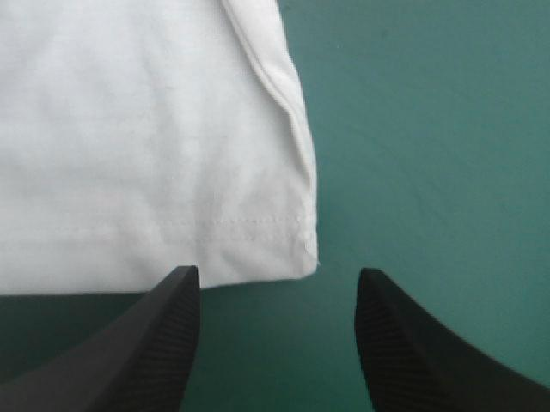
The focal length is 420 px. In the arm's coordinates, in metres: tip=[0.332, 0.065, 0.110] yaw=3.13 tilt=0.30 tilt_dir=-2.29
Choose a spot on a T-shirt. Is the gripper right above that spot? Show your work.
T-shirt: pixel (130, 146)
Where the gripper would land: (262, 268)
Offset right in the image ≈ -0.044 m
Offset up in the image ≈ 0.041 m
Image right, in the arm's axes = (cos(yaw), sin(yaw)) = (cos(3.13), sin(3.13)) = (-1.000, 0.012)
Image up, in the arm's axes = (-sin(yaw), cos(yaw)) = (-0.012, -1.000)
Move = offset right × image right + offset up × image up = -0.044 × (-1.000, 0.012) + 0.041 × (-0.012, -1.000) = (0.044, -0.042) m
Goal = tip + move = (0.332, 0.065) + (0.044, -0.042) = (0.376, 0.023) m
Distance to move = √(0.044² + (-0.042)²) = 0.061 m
Lined up (within 0.02 m)? 0.061 ≥ 0.02, so no
